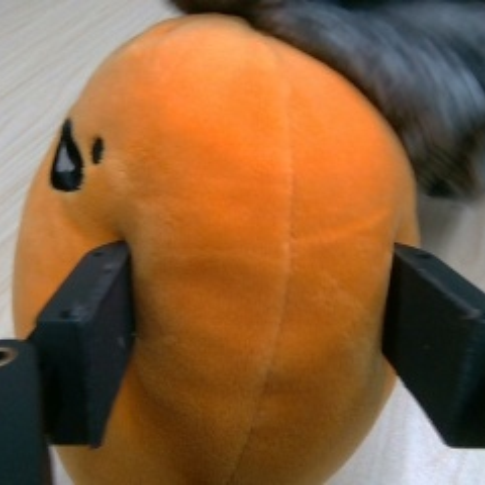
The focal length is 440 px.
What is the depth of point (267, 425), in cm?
8.2
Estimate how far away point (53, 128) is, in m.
0.30
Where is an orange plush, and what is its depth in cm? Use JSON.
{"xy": [233, 233], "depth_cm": 7.6}
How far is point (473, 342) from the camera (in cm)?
6.7
